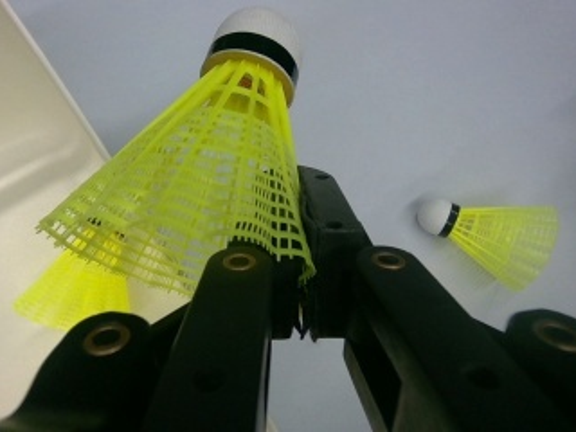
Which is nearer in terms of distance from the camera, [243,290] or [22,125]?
[243,290]

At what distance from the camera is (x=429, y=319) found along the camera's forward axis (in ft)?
0.209

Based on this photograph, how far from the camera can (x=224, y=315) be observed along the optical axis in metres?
0.064

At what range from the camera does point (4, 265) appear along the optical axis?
0.239m

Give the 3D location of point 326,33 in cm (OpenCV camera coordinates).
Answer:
(3.2, -15.3, 33.0)

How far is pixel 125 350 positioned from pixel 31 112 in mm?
257

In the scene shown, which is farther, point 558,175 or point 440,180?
point 558,175

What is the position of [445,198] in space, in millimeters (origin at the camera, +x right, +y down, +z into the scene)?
(125, -14, 319)

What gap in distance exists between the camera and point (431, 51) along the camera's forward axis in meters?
0.348

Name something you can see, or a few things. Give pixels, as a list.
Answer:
- shuttlecock (215, 170)

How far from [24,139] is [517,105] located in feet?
1.302

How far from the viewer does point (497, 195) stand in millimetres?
330

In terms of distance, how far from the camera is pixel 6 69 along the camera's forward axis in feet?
0.677

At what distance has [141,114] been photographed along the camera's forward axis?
0.281 metres

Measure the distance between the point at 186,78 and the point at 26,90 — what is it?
109 millimetres

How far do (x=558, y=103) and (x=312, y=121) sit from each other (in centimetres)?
23.2

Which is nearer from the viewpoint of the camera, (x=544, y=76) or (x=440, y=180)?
(x=440, y=180)

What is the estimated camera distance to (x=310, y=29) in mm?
327
